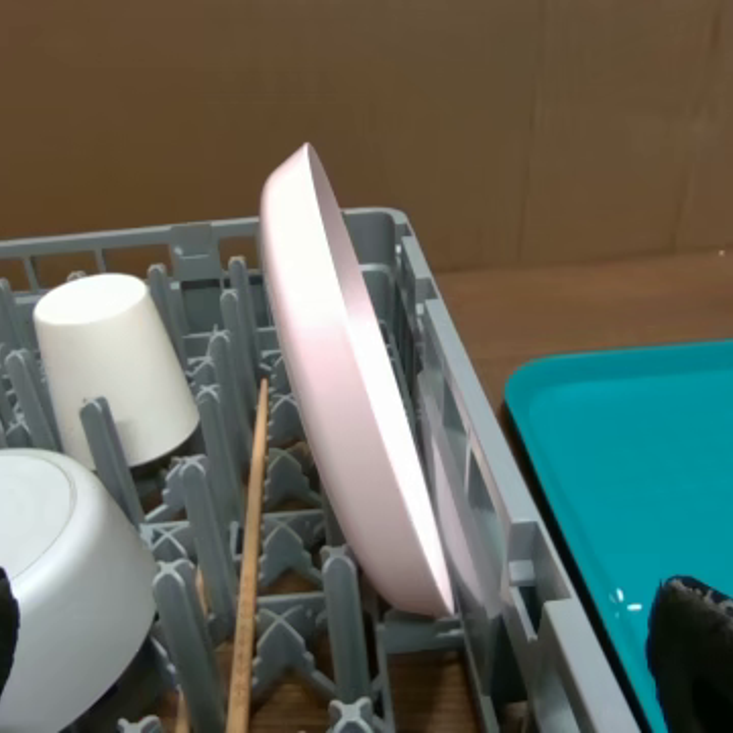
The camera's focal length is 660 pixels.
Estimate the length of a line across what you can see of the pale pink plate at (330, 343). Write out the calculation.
Physical span ≈ 14.5 cm
Edge pixels: (280, 167), (412, 612)
Apparent span = √((412 - 280)² + (612 - 167)²) = 464 px
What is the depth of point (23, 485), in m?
0.237
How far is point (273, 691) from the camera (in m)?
0.265
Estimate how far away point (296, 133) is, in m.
0.541
